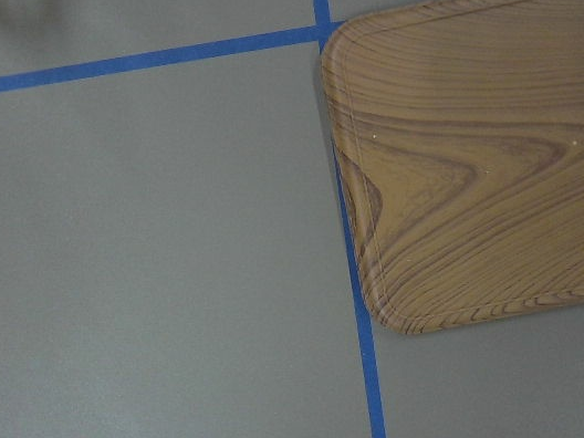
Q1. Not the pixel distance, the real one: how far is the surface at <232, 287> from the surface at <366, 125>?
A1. Approx. 144 millimeters.

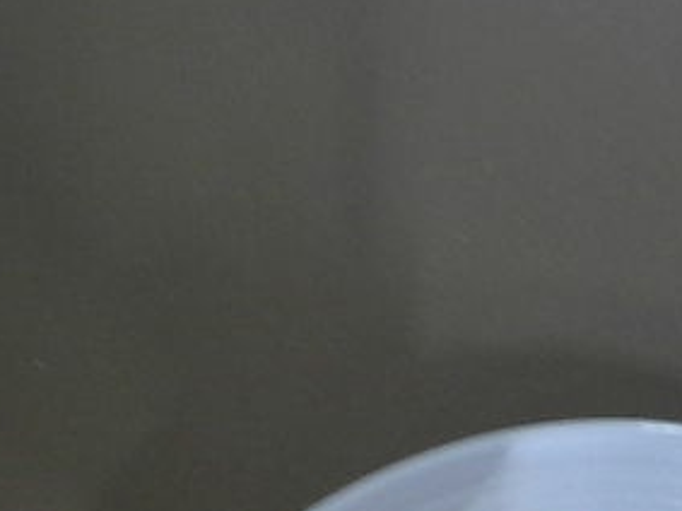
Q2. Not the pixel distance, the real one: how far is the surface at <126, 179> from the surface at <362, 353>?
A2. Approx. 68 millimeters.

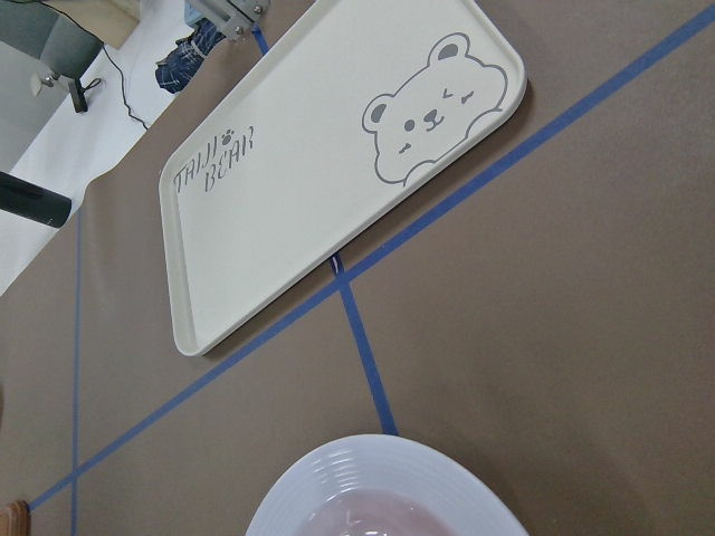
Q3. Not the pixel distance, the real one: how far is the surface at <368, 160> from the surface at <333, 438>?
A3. Approx. 212 millimeters.

